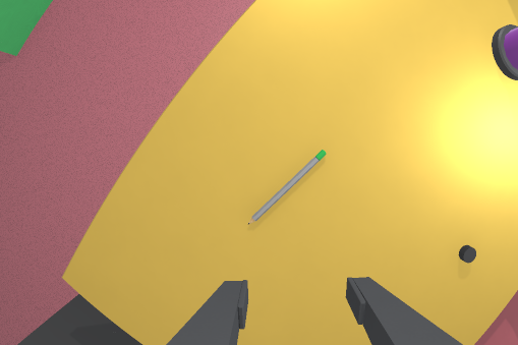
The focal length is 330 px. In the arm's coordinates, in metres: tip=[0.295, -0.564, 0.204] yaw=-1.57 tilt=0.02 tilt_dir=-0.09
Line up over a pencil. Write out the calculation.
Pencil: at (287, 186)
Going straight down, the gripper lands at: (279, 192)
Offset right in the image ≈ 0.011 m
Offset up in the image ≈ 0.008 m
Image right, in the arm's axes = (cos(yaw), sin(yaw)) = (cos(-1.57), sin(-1.57)) = (0.001, -1.000)
Image up, in the arm's axes = (-sin(yaw), cos(yaw)) = (1.000, 0.001)
Move = offset right × image right + offset up × image up = 0.011 × (0.001, -1.000) + 0.008 × (1.000, 0.001) = (0.008, -0.011) m
New position = tip + move = (0.295, -0.564) + (0.008, -0.011) = (0.303, -0.575) m
Distance to move = √(0.008² + (-0.011)²) = 0.014 m
Lined up before the move (within 0.02 m)? 0.014 < 0.02, so yes
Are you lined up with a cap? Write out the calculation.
Cap: at (467, 253)
Going straight down, the gripper lands at: (279, 192)
Offset right in the image ≈ 0.279 m
Offset up in the image ≈ -0.096 m
Image right, in the arm's axes = (cos(yaw), sin(yaw)) = (cos(-1.57), sin(-1.57)) = (0.001, -1.000)
Image up, in the arm's axes = (-sin(yaw), cos(yaw)) = (1.000, 0.001)
Move = offset right × image right + offset up × image up = 0.279 × (0.001, -1.000) + (-0.096) × (1.000, 0.001) = (-0.096, -0.279) m
New position = tip + move = (0.295, -0.564) + (-0.096, -0.279) = (0.199, -0.843) m
Distance to move = √((-0.096)² + (-0.279)²) = 0.295 m
Lined up (within 0.02 m)? 0.295 ≥ 0.02, so no
